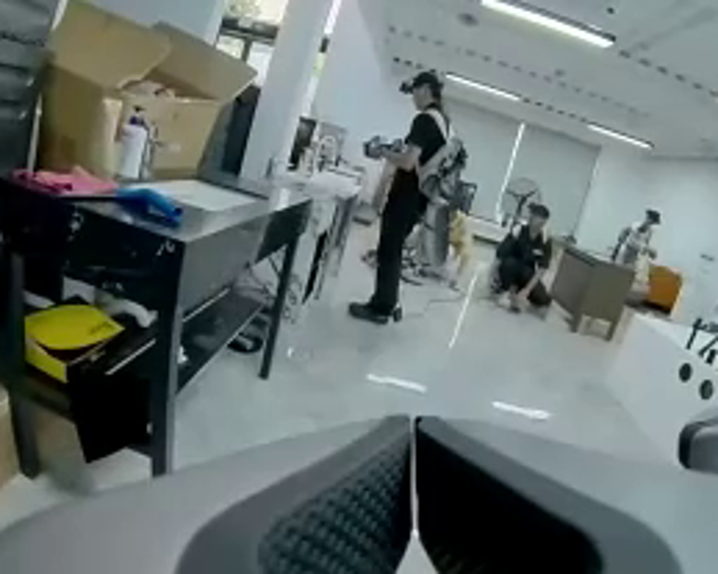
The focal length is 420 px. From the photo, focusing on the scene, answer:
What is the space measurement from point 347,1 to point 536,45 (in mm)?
2068

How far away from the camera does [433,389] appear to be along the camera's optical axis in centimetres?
218.9

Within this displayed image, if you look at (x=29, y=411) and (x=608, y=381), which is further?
(x=608, y=381)

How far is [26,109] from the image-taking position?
0.954m

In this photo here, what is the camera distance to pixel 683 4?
2.115 metres

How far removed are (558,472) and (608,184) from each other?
17.086 ft

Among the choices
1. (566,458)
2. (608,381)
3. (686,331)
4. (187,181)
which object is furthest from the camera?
(608,381)

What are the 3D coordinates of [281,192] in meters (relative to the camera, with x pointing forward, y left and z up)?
(1.552, 0.298, 0.352)

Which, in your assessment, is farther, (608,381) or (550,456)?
(608,381)

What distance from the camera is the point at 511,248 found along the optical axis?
3776 mm

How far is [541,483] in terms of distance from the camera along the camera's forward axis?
0.076 meters

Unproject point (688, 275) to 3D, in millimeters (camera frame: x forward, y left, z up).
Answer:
(4373, -4116, 8)

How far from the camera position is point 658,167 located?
4.117 meters

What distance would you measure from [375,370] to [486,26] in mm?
3612

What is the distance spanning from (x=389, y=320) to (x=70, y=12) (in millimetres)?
2435

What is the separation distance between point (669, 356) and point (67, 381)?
279.1 centimetres

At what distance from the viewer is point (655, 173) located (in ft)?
13.579

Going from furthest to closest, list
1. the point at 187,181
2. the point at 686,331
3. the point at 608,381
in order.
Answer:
1. the point at 608,381
2. the point at 686,331
3. the point at 187,181

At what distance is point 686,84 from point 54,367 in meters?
5.617

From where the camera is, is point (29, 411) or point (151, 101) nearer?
point (29, 411)

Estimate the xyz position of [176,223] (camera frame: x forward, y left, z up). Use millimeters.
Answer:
(798, 364, 119)

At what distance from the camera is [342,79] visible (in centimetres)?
409.9

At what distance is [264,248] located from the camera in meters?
1.200
